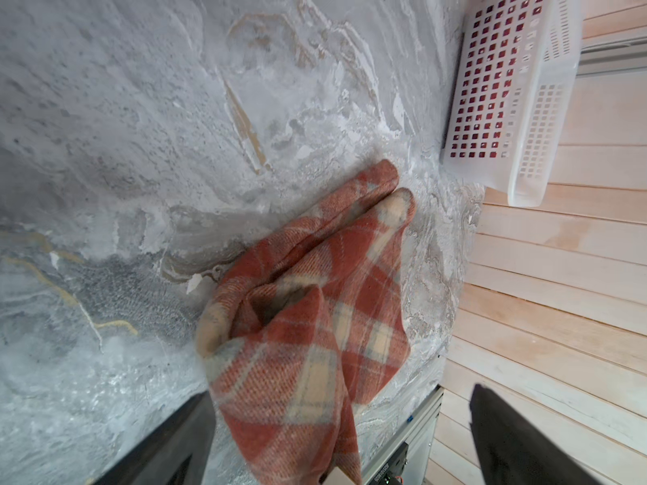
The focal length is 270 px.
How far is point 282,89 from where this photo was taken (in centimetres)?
18.6

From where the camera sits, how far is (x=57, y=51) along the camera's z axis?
0.116 metres

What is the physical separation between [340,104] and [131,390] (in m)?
0.231

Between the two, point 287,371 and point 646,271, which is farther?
point 646,271

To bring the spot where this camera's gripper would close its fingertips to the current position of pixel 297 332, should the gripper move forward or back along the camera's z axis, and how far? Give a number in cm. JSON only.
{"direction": "forward", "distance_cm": 7.3}

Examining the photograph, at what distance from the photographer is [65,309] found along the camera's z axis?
0.437 ft

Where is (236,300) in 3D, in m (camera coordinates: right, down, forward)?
(-0.053, 0.034, 0.172)

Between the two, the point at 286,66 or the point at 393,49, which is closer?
the point at 286,66

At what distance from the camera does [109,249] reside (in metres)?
0.140

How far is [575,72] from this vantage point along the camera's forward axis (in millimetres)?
461

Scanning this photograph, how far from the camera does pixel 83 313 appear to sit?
13.8 centimetres

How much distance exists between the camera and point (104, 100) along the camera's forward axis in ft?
0.420

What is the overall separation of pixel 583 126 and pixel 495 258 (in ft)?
0.938

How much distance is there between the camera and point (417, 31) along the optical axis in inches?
10.94

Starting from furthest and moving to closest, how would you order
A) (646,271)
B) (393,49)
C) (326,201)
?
(646,271)
(393,49)
(326,201)

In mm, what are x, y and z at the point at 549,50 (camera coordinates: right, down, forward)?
(375, -298, 431)

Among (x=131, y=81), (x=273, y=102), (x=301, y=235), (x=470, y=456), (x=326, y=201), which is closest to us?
(x=131, y=81)

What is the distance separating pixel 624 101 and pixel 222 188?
68.9cm

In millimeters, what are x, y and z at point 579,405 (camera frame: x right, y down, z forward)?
(530, 316, 519)

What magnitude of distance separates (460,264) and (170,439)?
594 mm

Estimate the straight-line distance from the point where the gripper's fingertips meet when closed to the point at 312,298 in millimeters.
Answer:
97

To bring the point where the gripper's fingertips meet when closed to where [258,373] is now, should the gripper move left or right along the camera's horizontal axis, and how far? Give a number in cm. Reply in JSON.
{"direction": "left", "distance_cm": 4.1}

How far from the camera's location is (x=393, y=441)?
509mm

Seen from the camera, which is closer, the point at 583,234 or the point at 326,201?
the point at 326,201

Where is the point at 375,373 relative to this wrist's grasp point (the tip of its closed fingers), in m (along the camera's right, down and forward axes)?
(0.057, 0.096, 0.227)

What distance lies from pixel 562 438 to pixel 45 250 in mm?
854

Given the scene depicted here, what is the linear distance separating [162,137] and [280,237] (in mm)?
88
